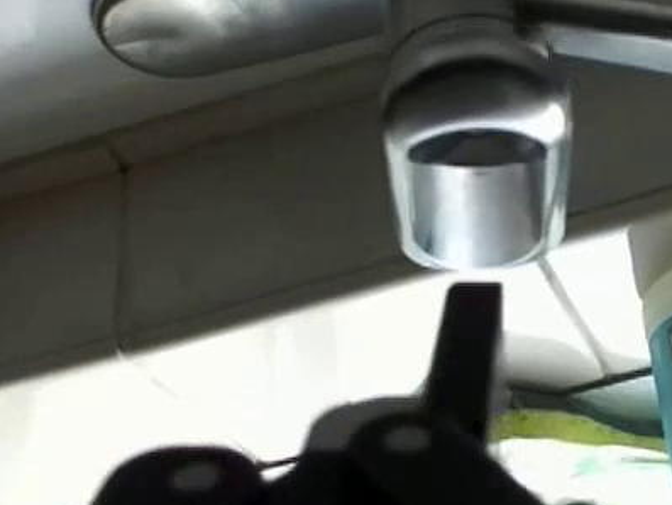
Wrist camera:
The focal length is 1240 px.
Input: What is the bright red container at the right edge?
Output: It's blue and white, not red
Input: Along the viewing direction, how far away is point (628, 382)? Roughly is fine. Reply in plain English.
Output: It's about 494 mm away.
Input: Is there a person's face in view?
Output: No, there is no person's face in view.
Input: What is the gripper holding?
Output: Nothing that can be seen
